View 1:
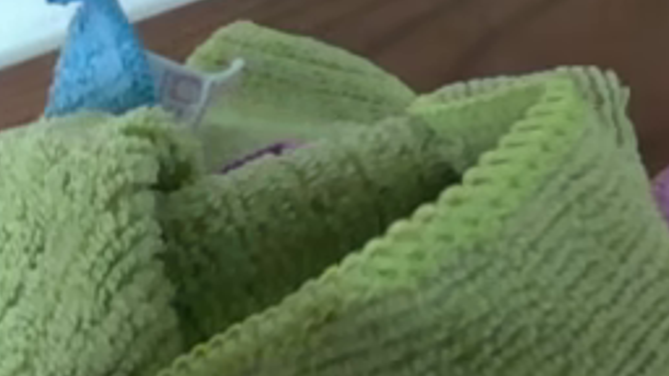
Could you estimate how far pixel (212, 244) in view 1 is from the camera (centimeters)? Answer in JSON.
{"value_cm": 10.7}
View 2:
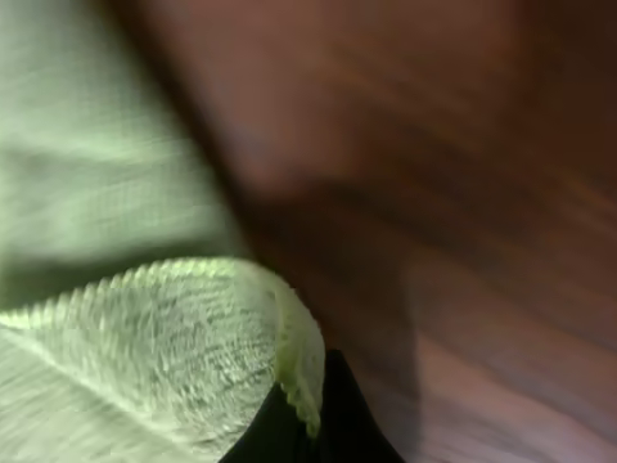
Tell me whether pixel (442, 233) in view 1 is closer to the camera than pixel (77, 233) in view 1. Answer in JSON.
{"value": true}
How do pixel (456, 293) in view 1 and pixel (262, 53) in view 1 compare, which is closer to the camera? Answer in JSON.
{"value": "pixel (456, 293) in view 1"}
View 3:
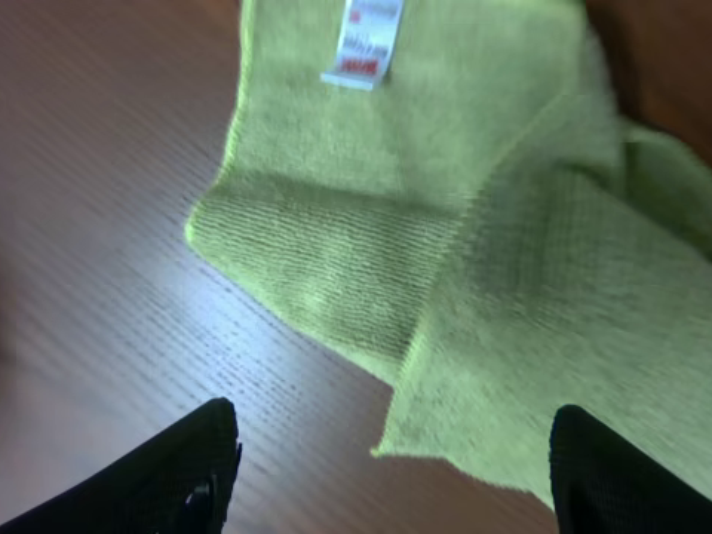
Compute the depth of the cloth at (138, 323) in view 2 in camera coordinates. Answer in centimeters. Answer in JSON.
{"value_cm": 11.8}
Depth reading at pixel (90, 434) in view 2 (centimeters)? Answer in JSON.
{"value_cm": 12.8}
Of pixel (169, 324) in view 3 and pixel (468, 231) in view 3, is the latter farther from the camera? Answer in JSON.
{"value": false}
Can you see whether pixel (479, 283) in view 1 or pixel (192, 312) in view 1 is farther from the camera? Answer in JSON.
{"value": "pixel (192, 312) in view 1"}
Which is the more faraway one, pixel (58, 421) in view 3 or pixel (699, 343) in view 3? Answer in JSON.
{"value": "pixel (58, 421) in view 3"}
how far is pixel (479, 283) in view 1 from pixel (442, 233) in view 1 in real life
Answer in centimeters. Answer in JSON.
{"value_cm": 0.6}
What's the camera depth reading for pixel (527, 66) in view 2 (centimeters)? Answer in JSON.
{"value_cm": 11.0}
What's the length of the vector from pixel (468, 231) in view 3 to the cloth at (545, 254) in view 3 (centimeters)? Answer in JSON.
{"value_cm": 2.6}
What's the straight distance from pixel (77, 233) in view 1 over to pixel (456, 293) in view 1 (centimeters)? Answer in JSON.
{"value_cm": 5.1}
